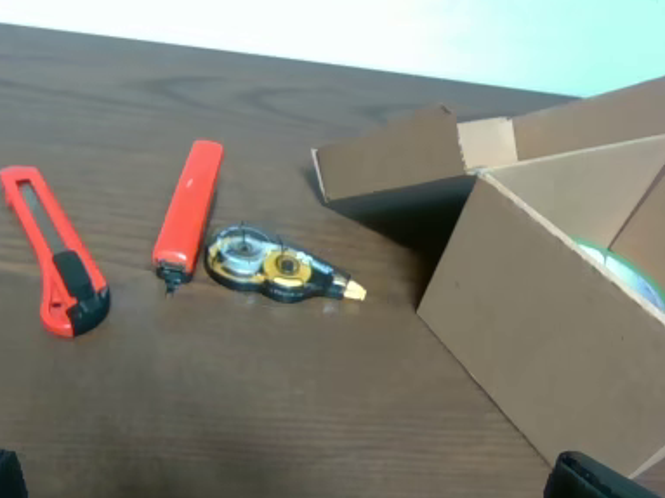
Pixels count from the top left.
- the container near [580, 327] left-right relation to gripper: right
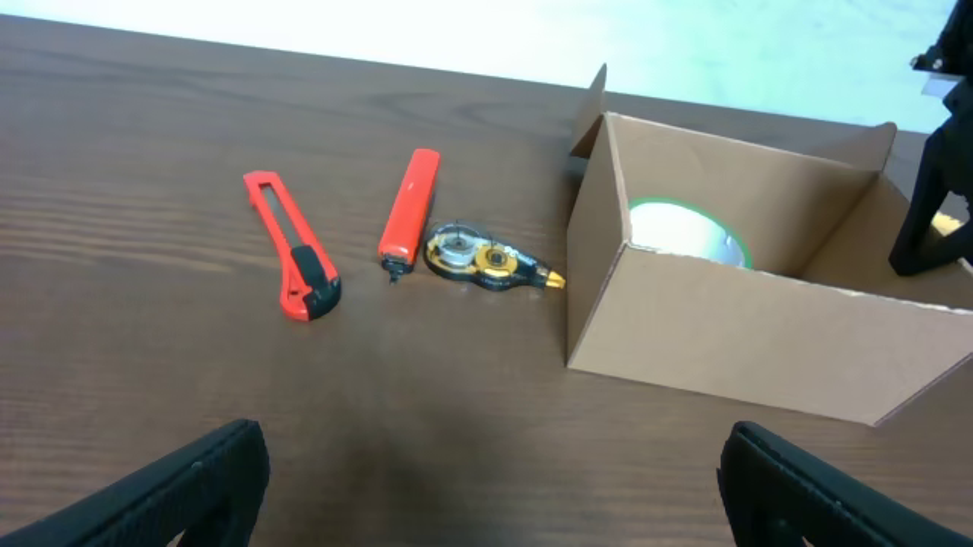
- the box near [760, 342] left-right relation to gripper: right
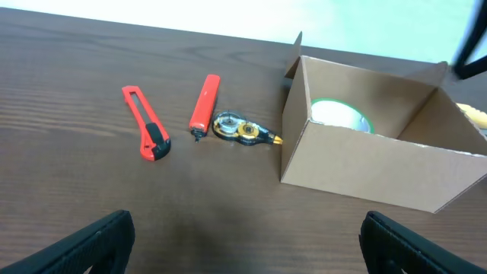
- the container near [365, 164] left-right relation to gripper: right
